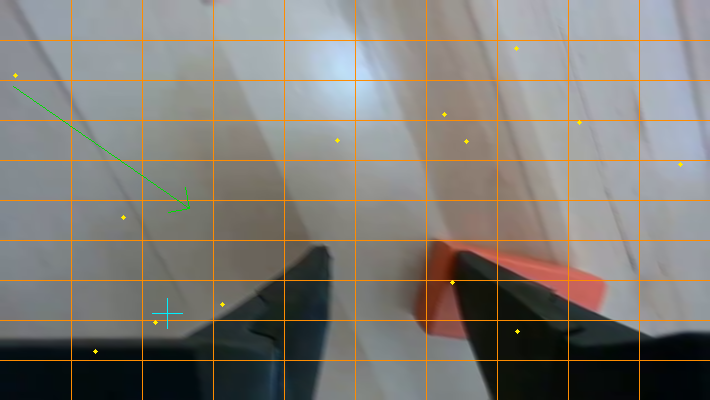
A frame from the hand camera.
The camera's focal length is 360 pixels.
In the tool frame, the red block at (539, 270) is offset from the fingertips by 0.049 m to the right, 0.007 m down and 0.008 m forward.
